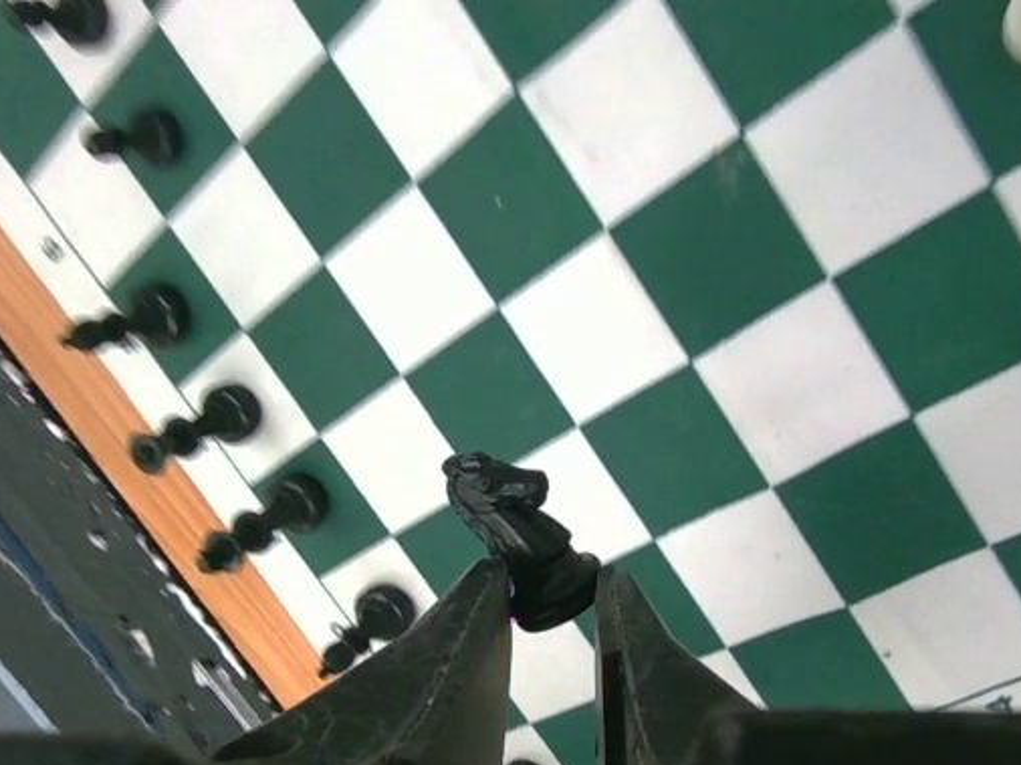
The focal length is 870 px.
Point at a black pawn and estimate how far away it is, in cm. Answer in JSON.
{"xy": [229, 418], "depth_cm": 25.8}
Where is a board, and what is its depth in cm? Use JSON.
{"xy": [687, 251], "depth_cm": 20.1}
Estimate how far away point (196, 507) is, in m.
0.291
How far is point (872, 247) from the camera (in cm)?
18.7
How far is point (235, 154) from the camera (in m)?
0.231
